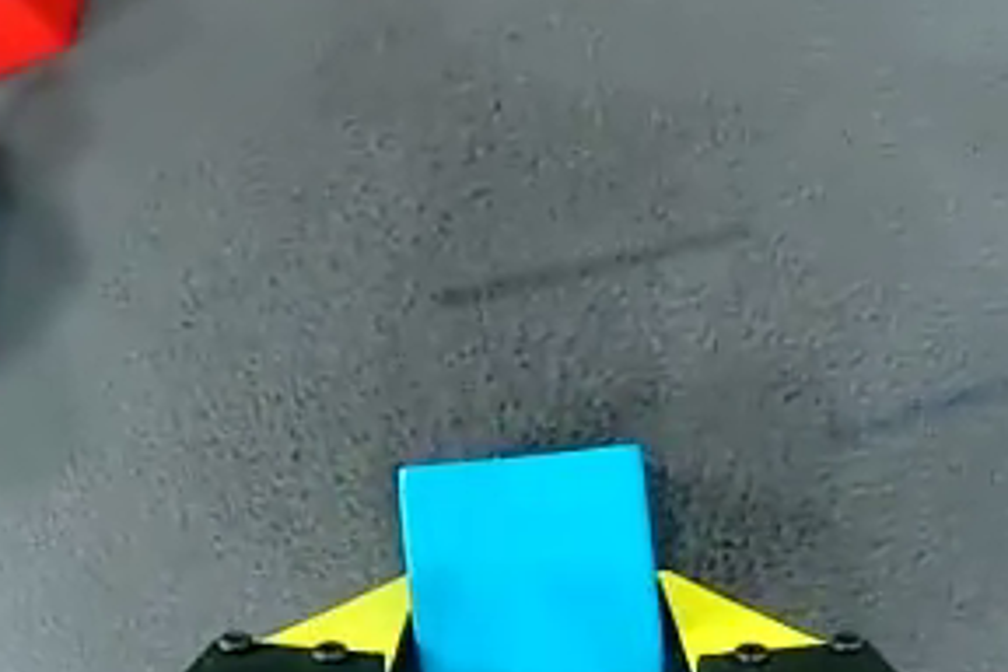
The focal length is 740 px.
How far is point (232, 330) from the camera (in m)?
0.120
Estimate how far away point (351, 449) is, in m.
0.115
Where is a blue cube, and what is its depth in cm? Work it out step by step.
Position in the image: (526, 551)
Edges: (408, 590), (656, 565)
Size in the image = √((656 - 408)² + (590 - 565)²) = 249 px
Actual size ≈ 3.0 cm
Distance = focal length × actual size / size in the image = 740 × 3.0 / 249 = 8.9 cm
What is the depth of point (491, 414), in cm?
11.5
